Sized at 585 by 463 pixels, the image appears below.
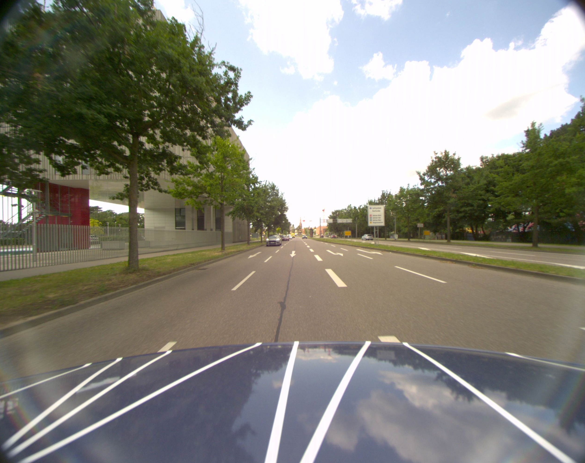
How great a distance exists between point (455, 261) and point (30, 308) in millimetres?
14309

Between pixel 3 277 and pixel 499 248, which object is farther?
pixel 499 248

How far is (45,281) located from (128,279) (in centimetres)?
346

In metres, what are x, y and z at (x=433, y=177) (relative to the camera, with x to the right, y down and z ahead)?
(19.85, -7.48, 29.39)

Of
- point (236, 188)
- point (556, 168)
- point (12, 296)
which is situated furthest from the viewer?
point (556, 168)

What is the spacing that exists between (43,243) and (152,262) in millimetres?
4824

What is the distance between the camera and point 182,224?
142ft

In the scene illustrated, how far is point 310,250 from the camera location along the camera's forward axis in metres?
20.2

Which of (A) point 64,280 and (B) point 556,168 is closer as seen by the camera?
(A) point 64,280

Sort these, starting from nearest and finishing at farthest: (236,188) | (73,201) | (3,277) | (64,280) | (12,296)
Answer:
1. (12,296)
2. (64,280)
3. (3,277)
4. (236,188)
5. (73,201)

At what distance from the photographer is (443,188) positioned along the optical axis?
25.8 m

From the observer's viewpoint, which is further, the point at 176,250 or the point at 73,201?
the point at 73,201

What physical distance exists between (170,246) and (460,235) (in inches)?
2010

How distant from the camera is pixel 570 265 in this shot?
9649mm

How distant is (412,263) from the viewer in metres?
10.7

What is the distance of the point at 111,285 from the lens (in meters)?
7.03

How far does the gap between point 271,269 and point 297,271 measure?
144cm

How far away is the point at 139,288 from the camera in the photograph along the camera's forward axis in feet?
21.8

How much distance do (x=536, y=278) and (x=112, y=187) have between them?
33791mm

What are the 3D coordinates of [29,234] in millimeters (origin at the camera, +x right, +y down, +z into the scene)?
(-12774, 182, 10585)

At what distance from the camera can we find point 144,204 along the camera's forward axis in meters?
37.5

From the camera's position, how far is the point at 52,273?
982 centimetres

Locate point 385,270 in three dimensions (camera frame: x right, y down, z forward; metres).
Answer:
(4.00, 1.67, 8.91)
